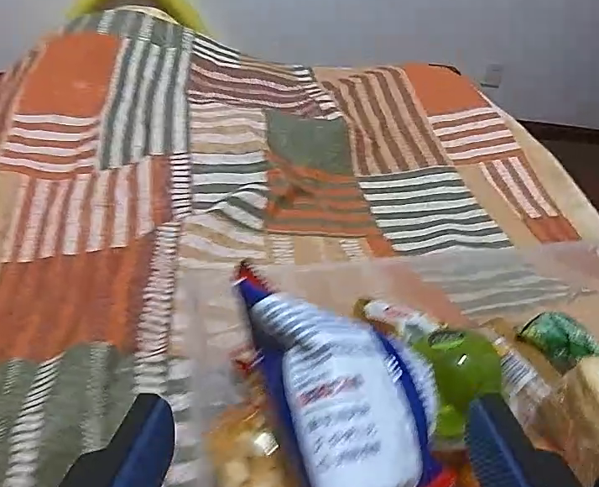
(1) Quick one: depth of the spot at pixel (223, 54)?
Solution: Roughly 77.8 cm.
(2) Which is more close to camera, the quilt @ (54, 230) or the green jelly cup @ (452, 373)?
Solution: The green jelly cup.
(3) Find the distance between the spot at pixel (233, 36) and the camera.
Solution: Roughly 147.7 cm.
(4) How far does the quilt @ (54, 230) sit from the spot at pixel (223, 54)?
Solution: Roughly 44.3 cm.
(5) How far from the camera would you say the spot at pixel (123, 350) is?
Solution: Roughly 29.3 cm.
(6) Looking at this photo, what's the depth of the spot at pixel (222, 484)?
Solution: Roughly 17.8 cm.
